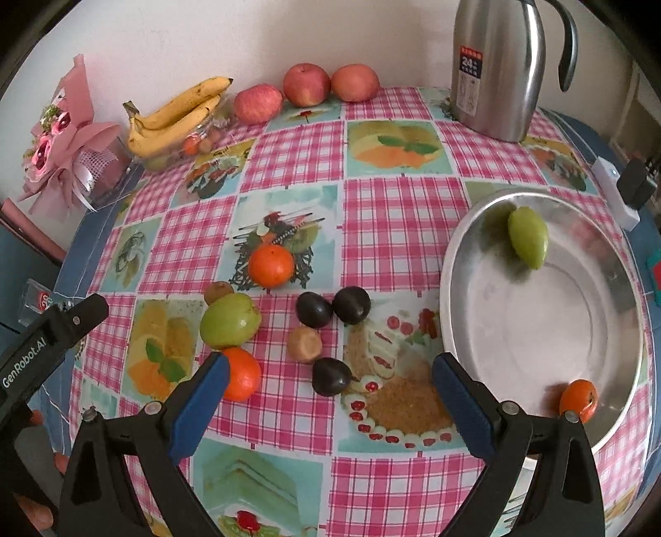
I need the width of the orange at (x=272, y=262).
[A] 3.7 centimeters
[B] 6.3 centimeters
[A]
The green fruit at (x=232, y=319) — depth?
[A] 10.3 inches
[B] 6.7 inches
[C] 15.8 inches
[B]
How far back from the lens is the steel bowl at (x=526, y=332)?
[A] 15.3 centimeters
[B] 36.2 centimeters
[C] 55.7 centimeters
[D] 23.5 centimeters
[A]
